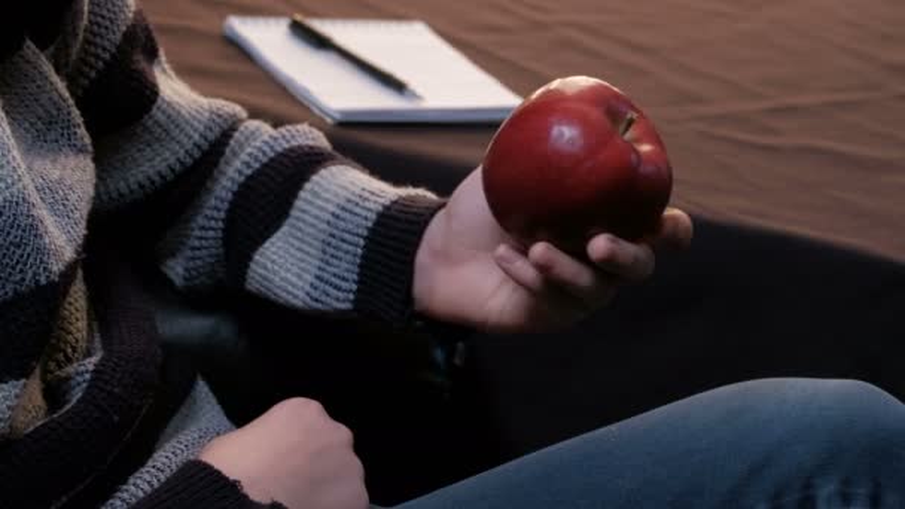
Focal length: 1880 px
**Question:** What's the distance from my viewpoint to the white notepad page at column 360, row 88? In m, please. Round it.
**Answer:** 1.15 m

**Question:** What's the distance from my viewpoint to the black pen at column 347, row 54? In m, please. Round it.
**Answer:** 1.18 m

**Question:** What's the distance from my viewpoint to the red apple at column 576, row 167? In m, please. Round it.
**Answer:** 0.95 m

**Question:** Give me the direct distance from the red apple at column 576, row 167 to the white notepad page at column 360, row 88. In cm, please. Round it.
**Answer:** 24 cm

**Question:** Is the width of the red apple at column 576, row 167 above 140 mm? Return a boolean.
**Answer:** false

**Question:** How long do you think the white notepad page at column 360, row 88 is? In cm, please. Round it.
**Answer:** 19 cm

